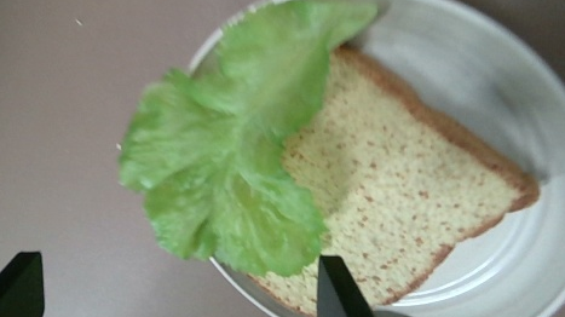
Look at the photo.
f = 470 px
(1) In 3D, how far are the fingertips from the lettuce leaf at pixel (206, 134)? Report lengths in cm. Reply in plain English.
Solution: Measured at the fingertips, my distance to the lettuce leaf is 8.3 cm.
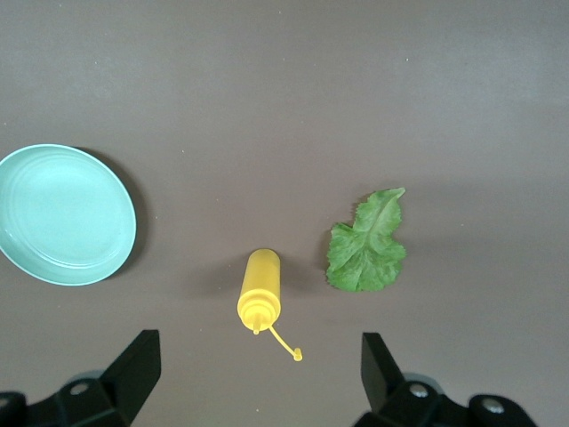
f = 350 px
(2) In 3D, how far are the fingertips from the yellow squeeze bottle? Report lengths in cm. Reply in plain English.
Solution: Measured at the fingertips, my distance to the yellow squeeze bottle is 20.8 cm.
